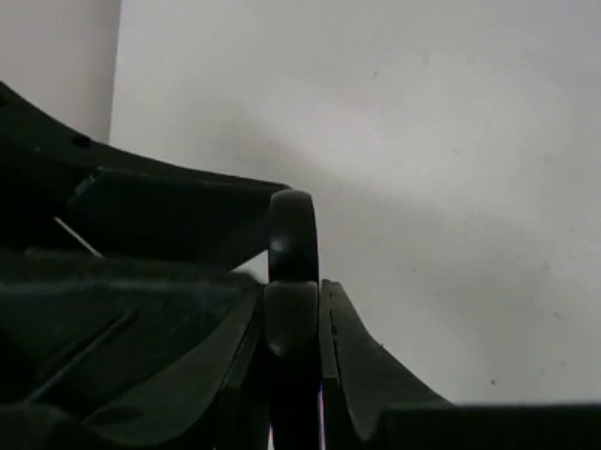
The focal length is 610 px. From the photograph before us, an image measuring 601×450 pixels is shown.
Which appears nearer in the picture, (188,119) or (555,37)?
(555,37)

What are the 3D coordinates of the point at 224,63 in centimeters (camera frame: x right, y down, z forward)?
(-5.3, -11.2, 42.3)

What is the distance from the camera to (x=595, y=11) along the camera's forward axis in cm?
21.9

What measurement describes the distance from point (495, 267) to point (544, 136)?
61 millimetres

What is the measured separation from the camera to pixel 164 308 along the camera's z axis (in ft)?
0.50

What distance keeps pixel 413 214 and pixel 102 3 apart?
428 millimetres

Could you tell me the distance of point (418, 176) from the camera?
0.971 feet

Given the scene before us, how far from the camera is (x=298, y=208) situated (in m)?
0.13

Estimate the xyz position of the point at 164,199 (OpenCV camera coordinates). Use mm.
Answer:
(-44, -8, 197)

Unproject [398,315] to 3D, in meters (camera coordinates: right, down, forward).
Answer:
(0.051, 0.047, 0.317)

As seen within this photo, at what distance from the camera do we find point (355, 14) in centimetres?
31.7

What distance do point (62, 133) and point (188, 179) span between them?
5.0cm

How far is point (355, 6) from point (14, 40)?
14.88 inches

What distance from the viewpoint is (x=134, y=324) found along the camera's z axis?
0.514ft

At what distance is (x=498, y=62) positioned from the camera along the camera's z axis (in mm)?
254

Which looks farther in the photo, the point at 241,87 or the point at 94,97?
the point at 94,97

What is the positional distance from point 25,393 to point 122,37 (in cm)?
45.1

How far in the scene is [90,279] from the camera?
15.3 cm

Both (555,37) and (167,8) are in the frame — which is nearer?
(555,37)

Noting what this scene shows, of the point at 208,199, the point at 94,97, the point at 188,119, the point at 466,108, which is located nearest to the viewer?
the point at 208,199

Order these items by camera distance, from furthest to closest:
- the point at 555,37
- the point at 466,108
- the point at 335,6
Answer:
the point at 335,6 → the point at 466,108 → the point at 555,37

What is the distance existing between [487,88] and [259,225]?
0.13 metres

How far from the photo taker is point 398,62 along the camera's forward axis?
29.8 centimetres
